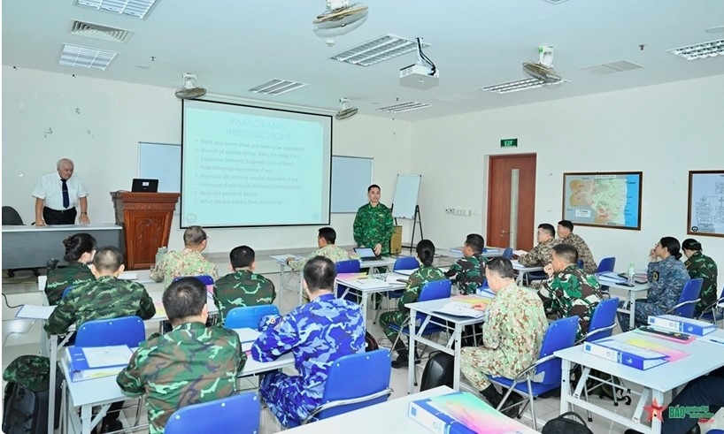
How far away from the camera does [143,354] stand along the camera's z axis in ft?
6.10

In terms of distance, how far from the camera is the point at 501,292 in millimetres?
2959

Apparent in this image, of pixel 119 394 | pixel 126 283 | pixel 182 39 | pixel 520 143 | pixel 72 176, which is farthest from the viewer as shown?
pixel 520 143

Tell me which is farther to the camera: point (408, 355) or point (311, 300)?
point (408, 355)

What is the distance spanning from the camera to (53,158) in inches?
287

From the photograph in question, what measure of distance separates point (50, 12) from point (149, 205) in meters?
2.84

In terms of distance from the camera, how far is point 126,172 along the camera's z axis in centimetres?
790

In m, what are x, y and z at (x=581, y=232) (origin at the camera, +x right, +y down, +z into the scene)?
(3.62, 0.25, 7.92)

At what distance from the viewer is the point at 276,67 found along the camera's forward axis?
6586mm

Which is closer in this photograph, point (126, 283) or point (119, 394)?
point (119, 394)

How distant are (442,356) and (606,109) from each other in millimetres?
5848

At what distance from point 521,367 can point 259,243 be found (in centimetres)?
713

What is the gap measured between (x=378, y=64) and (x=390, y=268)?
266cm

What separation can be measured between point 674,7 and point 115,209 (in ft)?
24.2

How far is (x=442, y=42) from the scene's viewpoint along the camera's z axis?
5320 millimetres

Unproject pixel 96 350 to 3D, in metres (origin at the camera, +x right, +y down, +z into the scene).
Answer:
(-1.31, 0.66, 2.36)

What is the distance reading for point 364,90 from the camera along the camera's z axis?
26.1 feet

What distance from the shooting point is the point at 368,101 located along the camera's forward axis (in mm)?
8883

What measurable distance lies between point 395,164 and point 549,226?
5484mm

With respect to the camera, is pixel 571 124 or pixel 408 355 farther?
pixel 571 124

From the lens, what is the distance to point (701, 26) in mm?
4512

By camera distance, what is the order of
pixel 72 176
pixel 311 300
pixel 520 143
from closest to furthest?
1. pixel 311 300
2. pixel 72 176
3. pixel 520 143

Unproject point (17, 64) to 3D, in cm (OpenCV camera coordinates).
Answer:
(-490, -216, 683)
